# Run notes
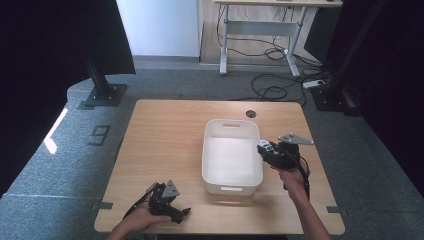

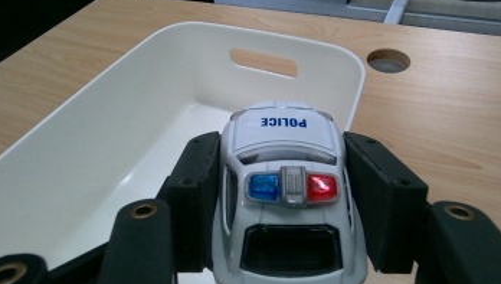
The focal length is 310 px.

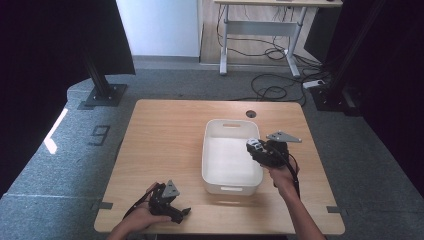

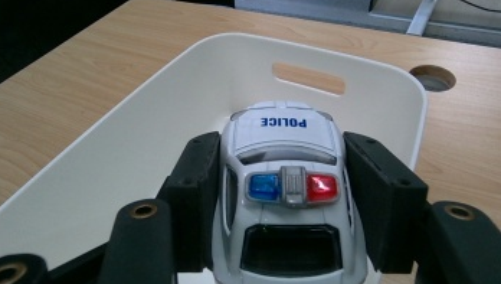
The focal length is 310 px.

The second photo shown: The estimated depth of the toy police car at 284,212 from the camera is 7.6 cm.
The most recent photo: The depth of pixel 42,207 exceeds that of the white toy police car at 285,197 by 13.2 cm.
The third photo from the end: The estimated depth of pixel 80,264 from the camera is 6.3 cm.
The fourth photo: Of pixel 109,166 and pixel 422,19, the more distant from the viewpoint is pixel 422,19.
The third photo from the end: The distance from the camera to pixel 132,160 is 30.7 cm.
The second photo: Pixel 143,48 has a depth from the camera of 28.6 cm.
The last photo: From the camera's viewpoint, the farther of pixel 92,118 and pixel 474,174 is pixel 92,118.
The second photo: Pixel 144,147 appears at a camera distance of 31.6 cm.
